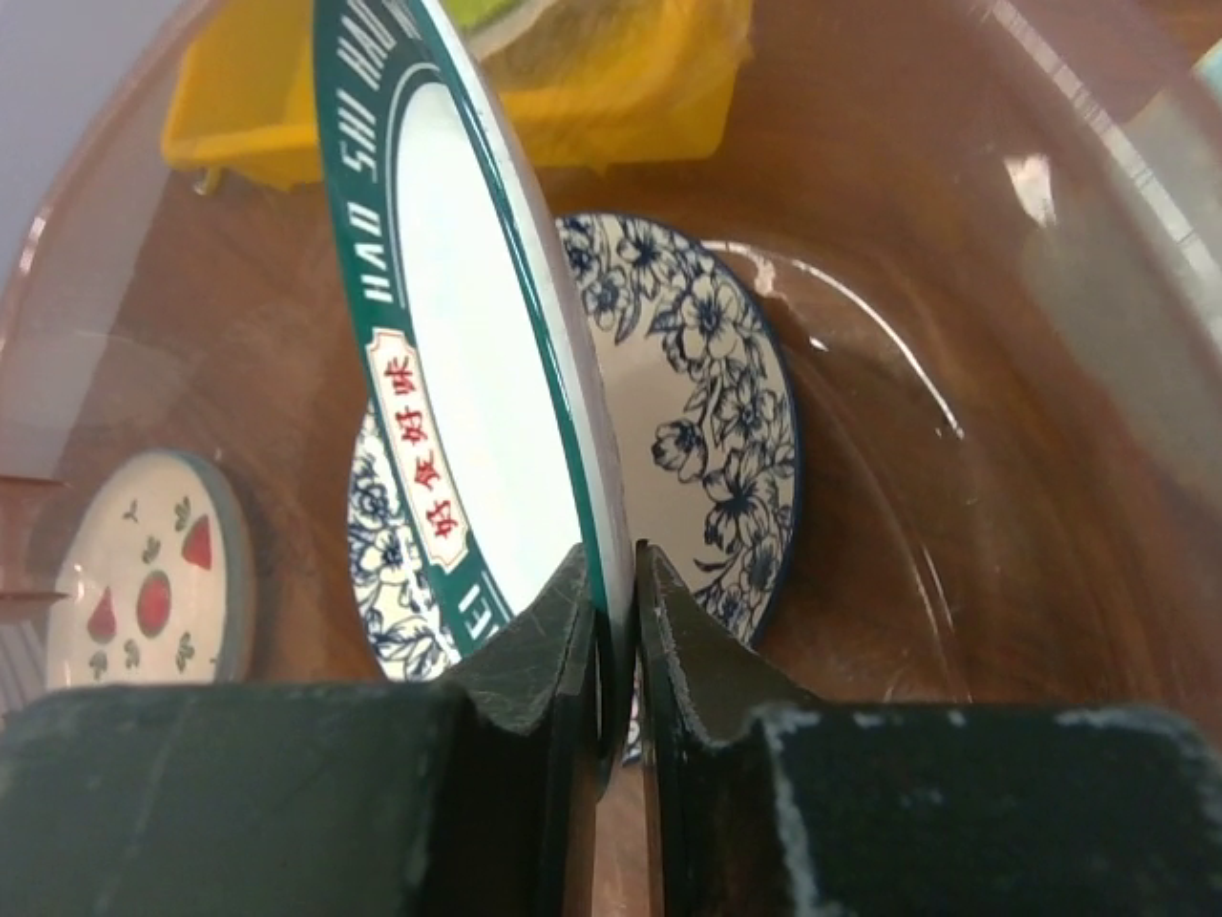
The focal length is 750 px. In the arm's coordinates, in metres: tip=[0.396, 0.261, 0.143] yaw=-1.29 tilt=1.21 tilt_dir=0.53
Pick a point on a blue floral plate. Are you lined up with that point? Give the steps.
Blue floral plate: pixel (707, 402)
Spot straight below the gripper: (823, 603)
Error right in the image ~ -0.031 m
Error up in the image ~ 0.070 m
Image right, in the arm's axes = (cos(yaw), sin(yaw)) = (cos(-1.29), sin(-1.29)) = (0.277, -0.961)
Image up, in the arm's axes = (-sin(yaw), cos(yaw)) = (0.961, 0.277)
Move = error right * image right + error up * image up = -0.031 * (0.277, -0.961) + 0.070 * (0.961, 0.277) = (0.059, 0.049) m
Goal = tip + move = (0.396, 0.261) + (0.059, 0.049) = (0.455, 0.310) m
Length of the move = sqrt(0.059**2 + 0.049**2) = 0.077 m
Lined up (within 0.02 m)? 0.077 >= 0.02, so no
